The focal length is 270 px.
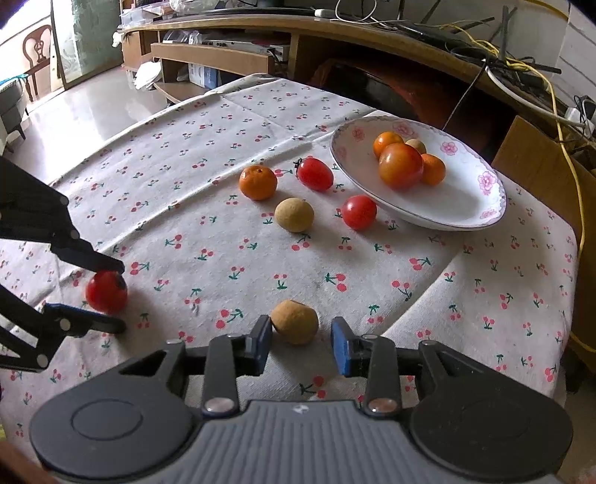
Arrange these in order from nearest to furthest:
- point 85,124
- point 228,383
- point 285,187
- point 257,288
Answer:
1. point 228,383
2. point 257,288
3. point 285,187
4. point 85,124

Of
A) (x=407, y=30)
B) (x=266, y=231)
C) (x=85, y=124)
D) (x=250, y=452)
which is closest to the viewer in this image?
(x=250, y=452)

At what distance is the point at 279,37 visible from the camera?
18.53 inches

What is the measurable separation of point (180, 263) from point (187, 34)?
808mm

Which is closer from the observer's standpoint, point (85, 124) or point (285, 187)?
point (285, 187)

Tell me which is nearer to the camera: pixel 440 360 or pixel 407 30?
pixel 440 360

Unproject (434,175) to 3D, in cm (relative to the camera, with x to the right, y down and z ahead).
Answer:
(12.6, -7.8, 23.3)

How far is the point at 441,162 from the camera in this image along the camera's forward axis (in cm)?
23.1

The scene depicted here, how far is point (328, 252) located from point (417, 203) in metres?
0.099

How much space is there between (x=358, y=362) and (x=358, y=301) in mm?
83

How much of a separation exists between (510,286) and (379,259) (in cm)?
12.4

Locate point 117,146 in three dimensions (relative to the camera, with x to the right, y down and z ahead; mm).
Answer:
(-247, -150, 292)

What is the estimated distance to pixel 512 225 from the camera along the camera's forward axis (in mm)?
232

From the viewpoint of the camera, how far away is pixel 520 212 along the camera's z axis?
24.4 cm

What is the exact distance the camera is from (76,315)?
0.394ft

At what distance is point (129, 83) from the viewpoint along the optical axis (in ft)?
4.864

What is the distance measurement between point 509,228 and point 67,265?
0.430 m

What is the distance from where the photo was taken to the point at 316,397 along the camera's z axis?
0.141 metres

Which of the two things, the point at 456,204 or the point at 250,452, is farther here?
the point at 456,204

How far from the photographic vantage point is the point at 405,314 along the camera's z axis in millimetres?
174

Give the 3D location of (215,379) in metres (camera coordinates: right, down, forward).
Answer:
(-0.023, 0.033, 0.068)

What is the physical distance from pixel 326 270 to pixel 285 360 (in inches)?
2.76

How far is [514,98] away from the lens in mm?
229
